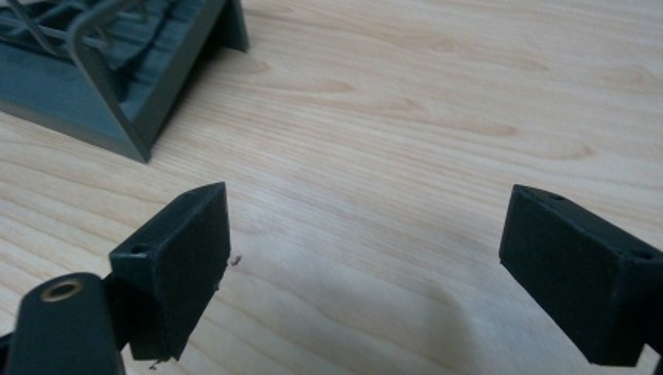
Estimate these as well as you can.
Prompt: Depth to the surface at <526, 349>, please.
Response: roughly 0.107 m

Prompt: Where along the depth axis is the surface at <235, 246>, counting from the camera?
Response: roughly 0.129 m

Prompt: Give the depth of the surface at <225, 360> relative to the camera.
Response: roughly 0.106 m

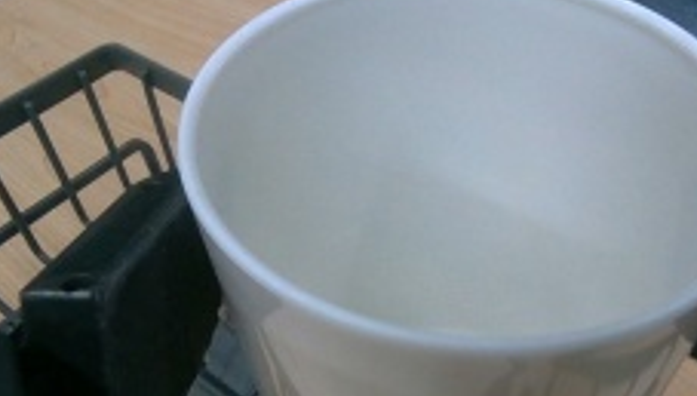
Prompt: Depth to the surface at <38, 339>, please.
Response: roughly 0.069 m

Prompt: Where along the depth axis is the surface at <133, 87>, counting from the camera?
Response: roughly 0.386 m

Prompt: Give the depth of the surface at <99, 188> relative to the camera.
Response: roughly 0.330 m

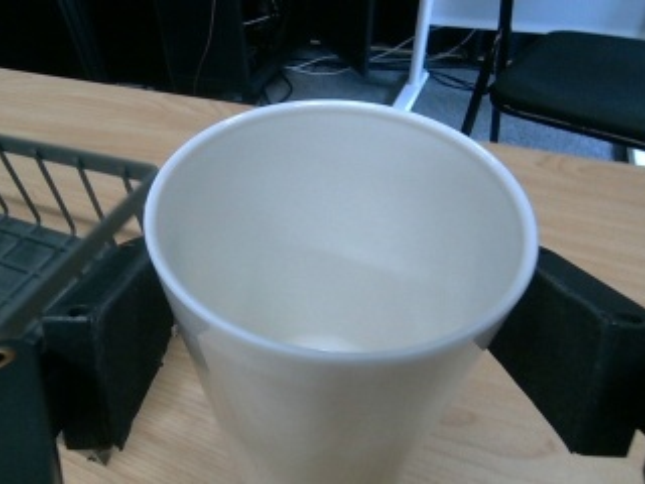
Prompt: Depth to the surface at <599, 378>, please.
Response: roughly 0.072 m

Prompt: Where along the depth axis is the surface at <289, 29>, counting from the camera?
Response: roughly 1.880 m

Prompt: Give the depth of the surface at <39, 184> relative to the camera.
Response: roughly 0.338 m

